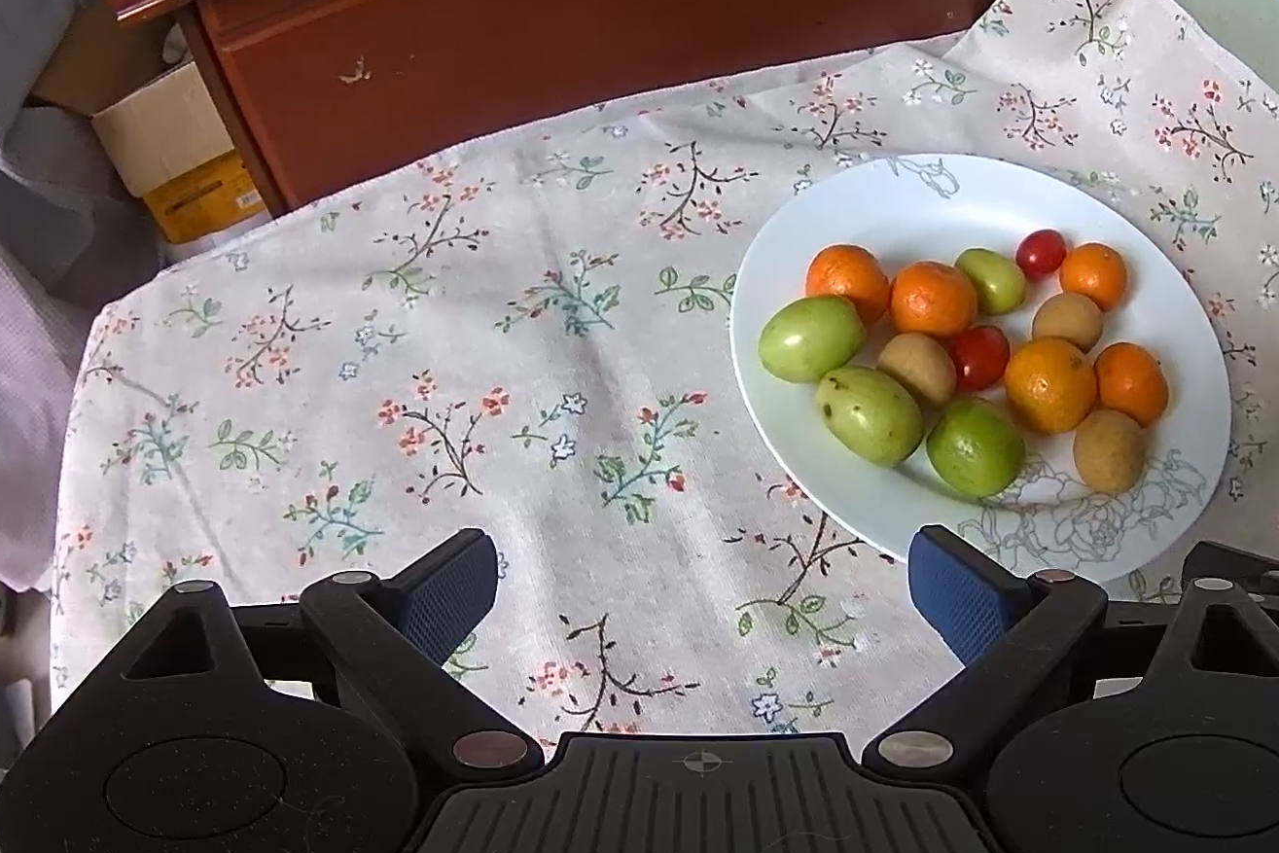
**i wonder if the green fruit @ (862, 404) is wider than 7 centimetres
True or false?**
False

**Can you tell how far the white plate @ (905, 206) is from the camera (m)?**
0.307

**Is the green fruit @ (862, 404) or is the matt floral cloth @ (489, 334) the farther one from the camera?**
matt floral cloth

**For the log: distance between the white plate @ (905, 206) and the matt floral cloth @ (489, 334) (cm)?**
18.5

